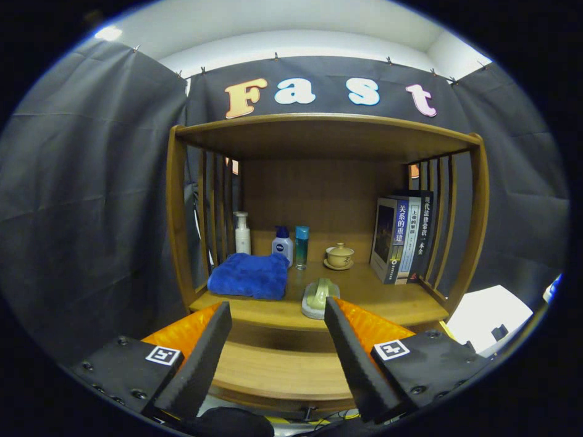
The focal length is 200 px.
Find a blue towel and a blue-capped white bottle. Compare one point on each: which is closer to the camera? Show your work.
Blue towel: at (250, 275), depth ≈ 40.7 cm
Blue-capped white bottle: at (283, 243), depth ≈ 56.9 cm
Depths: 40.7 < 56.9
Answer: blue towel
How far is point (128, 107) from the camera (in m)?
0.652
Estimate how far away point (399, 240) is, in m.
0.419
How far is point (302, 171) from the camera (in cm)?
61.5
